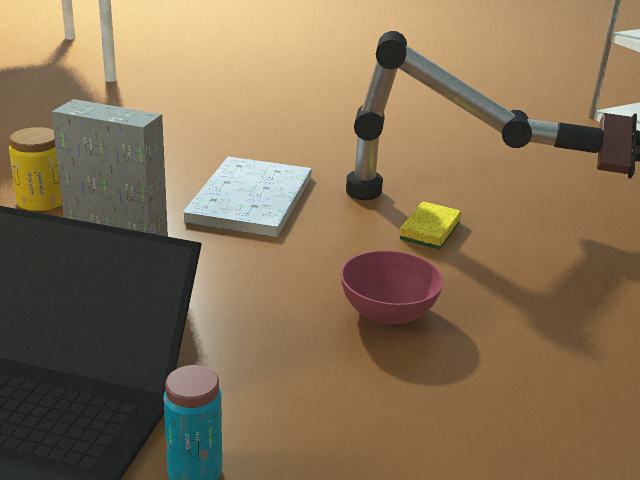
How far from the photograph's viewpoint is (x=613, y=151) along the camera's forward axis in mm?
1466

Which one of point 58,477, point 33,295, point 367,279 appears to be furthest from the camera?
point 367,279

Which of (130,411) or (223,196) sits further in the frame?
(223,196)

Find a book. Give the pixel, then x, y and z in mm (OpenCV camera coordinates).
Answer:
(248, 196), at (-128, -78, 1511)

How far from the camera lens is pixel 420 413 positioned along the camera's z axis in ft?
3.459

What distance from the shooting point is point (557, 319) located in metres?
1.252

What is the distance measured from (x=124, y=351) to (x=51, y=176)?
510 millimetres

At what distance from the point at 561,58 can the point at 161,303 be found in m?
1.737

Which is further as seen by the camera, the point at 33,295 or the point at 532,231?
the point at 532,231

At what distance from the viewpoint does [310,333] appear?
46.90 inches

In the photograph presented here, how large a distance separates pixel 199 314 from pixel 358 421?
30.9 cm

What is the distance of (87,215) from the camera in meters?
1.365

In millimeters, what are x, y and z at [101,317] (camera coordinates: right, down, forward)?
(-274, 97, 1058)

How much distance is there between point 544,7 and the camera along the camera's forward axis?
293.6 centimetres

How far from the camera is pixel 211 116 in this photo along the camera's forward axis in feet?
6.213

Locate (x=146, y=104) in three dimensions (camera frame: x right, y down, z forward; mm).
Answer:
(-399, -311, 1939)

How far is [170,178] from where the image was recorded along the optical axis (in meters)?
1.606

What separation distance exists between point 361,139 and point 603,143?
423 mm
